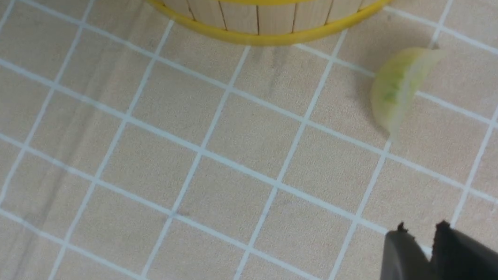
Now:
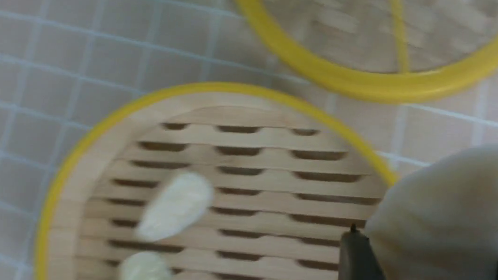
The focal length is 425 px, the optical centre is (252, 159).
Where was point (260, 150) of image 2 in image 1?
out of view
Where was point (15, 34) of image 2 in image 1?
out of view
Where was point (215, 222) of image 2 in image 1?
out of view
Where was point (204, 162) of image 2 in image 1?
out of view
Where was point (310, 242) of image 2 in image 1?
out of view
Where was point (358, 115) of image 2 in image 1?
out of view
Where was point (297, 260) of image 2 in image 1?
out of view
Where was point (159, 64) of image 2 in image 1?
out of view
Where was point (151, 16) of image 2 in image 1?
out of view
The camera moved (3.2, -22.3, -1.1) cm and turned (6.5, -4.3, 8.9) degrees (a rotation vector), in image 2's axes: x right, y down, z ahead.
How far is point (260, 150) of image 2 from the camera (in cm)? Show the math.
In image 1: out of view, so can't triangulate
Depth by eye ≈ 27.3 cm
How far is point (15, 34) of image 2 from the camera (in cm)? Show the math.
In image 1: out of view, so can't triangulate
Depth by eye ≈ 35.6 cm
